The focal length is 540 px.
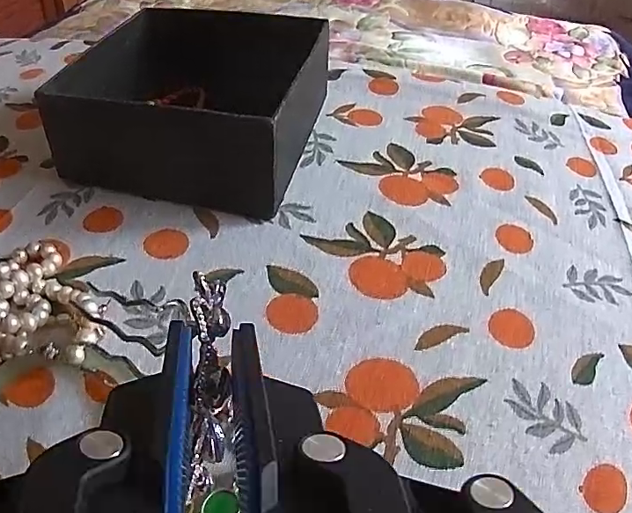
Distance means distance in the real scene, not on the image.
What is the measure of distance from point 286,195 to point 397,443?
0.143m

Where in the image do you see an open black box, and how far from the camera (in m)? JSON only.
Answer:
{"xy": [187, 124], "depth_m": 0.230}

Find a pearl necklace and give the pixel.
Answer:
(3, 308)

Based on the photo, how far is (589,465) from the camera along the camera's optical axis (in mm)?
176

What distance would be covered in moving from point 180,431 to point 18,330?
0.142m

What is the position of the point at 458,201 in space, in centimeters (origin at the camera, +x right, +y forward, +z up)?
(7.6, 27.9, 2.7)

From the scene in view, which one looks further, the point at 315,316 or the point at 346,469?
the point at 315,316

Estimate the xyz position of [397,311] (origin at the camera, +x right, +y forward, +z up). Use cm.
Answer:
(3.5, 22.6, -2.3)

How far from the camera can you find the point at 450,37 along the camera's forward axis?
1.176 m

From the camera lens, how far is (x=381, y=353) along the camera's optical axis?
21.1 cm

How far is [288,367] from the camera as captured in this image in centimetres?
20.5

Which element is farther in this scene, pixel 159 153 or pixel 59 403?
pixel 159 153

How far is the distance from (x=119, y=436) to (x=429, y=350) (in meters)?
0.154

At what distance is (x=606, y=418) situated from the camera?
189 mm

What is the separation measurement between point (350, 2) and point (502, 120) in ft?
3.522

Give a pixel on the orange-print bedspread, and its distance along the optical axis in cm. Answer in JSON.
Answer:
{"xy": [521, 318], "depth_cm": 22.5}

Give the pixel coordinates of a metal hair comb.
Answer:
[209, 389]

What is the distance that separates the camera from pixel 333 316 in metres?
0.223

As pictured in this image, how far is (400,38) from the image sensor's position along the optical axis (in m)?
1.168

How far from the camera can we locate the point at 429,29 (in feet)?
3.951

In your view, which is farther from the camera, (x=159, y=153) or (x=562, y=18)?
(x=562, y=18)
